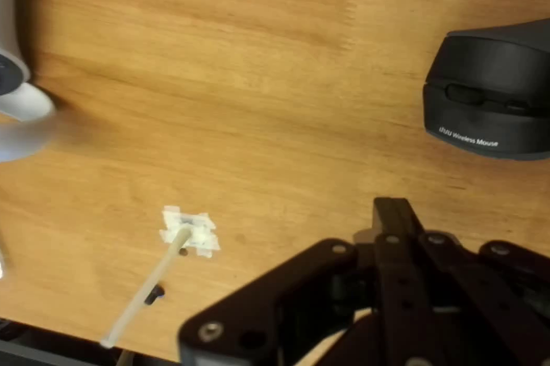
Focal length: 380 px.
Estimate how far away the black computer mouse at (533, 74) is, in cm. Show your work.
Real span ≈ 6.3 cm
Edges: (526, 23), (545, 157)
Apparent span = √((545 − 526)² + (157 − 23)²) = 135 px
Distance from the camera = focal length × real span ÷ apparent span = 380 × 6.3 ÷ 135 = 17.7 cm
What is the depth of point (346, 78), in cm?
22.6
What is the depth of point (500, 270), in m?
0.11
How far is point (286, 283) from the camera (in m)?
0.10
